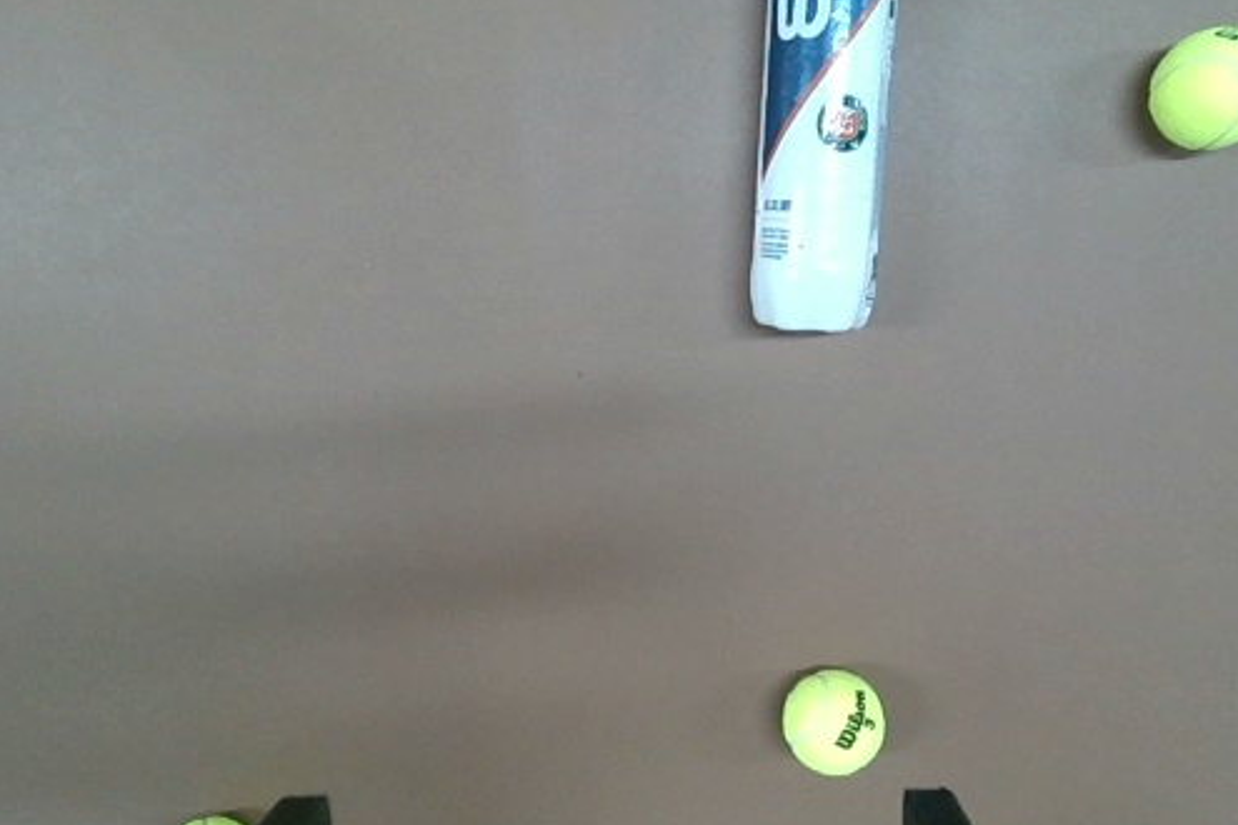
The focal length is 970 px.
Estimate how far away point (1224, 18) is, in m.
0.580
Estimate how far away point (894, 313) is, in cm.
62.7
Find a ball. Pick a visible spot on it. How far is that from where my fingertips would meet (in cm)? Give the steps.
Where the fingertips would meet: at (619, 806), depth ~ 16.4 cm
Ball: at (1214, 86), depth ~ 53.8 cm
Ahead = object depth - fingertip depth = 53.8 - 16.4 = 37.4 cm
Right of the fingertips ~ 30.9 cm
Down from the fingertips ~ -26.6 cm
Straight-line distance = sqrt(ahead**2 + right**2 + down**2) = sqrt(37.4**2 + 30.9**2 + (-26.6)**2) = 55.3 cm
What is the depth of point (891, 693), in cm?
68.5
